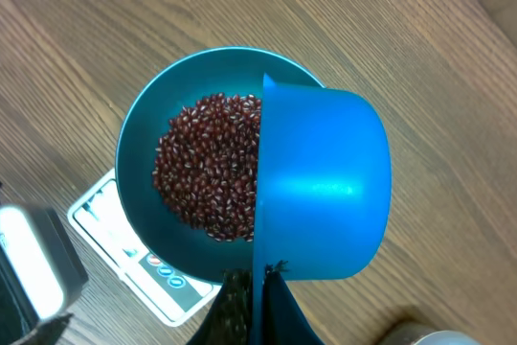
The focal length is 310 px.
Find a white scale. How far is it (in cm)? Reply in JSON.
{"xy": [174, 295], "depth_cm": 29.5}
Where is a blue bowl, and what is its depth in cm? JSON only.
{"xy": [225, 70], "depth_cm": 24.2}
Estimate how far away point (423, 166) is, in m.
0.338
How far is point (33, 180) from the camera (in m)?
0.299
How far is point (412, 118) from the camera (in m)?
0.337
